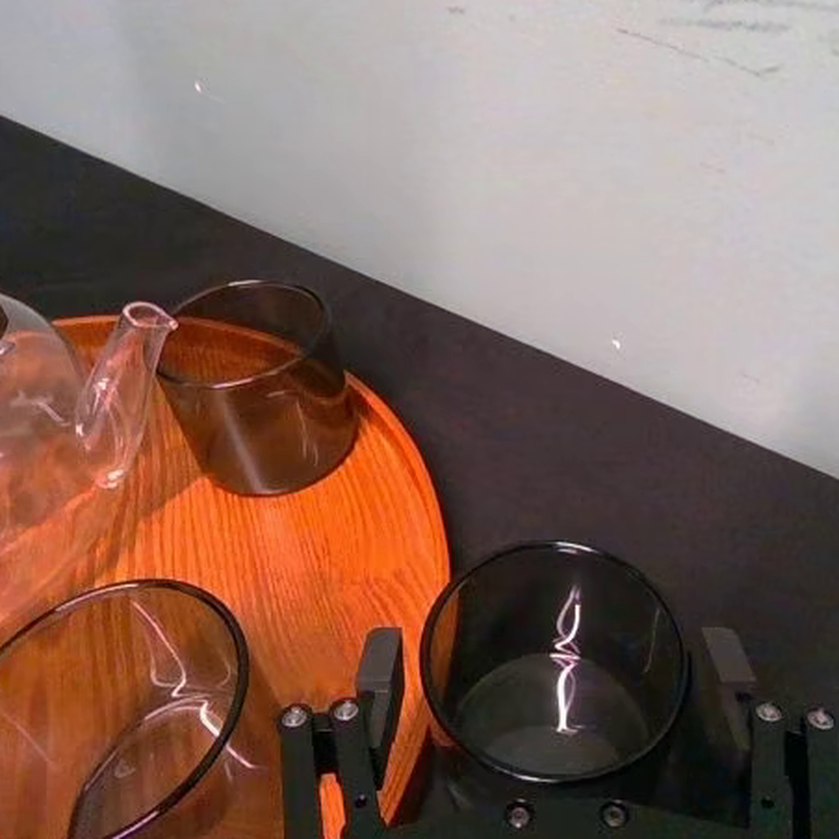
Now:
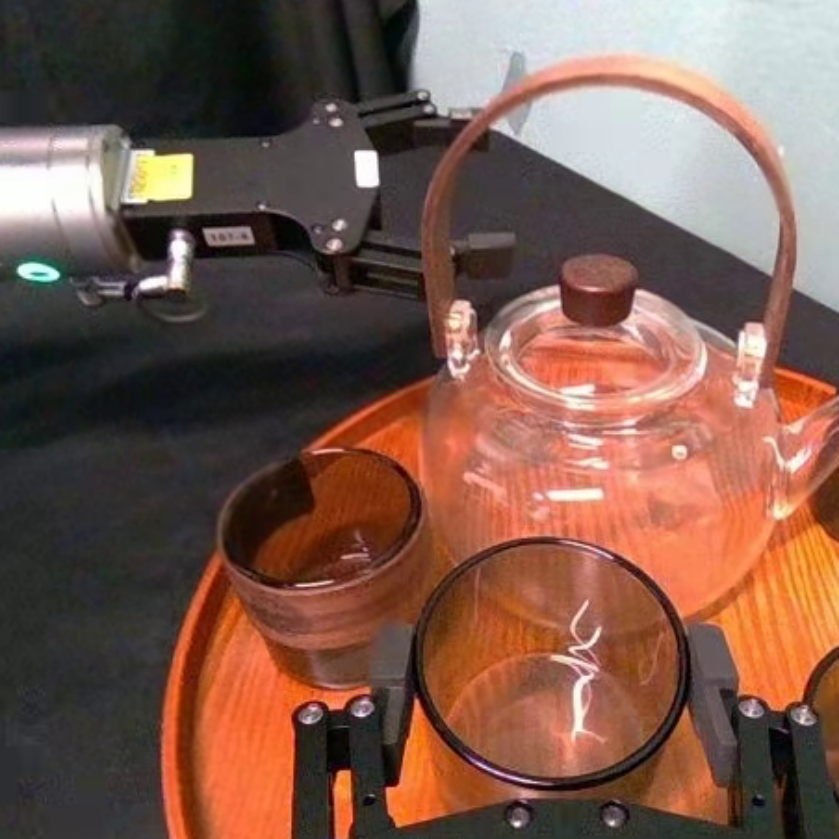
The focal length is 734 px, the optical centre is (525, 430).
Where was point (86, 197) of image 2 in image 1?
out of view
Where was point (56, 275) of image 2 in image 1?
out of view
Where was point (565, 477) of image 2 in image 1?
out of view
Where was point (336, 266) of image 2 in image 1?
out of view
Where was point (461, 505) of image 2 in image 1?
out of view
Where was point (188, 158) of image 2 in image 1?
out of view
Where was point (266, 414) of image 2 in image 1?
out of view
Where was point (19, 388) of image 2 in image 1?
out of view
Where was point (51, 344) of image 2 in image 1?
out of view
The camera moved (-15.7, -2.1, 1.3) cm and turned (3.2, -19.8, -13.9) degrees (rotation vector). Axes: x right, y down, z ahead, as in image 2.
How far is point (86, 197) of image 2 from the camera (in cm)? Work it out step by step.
Same point in image 1: out of view, so can't triangulate
Depth ≈ 26.7 cm
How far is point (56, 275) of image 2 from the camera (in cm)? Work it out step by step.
Same point in image 1: out of view, so can't triangulate
Depth ≈ 28.6 cm
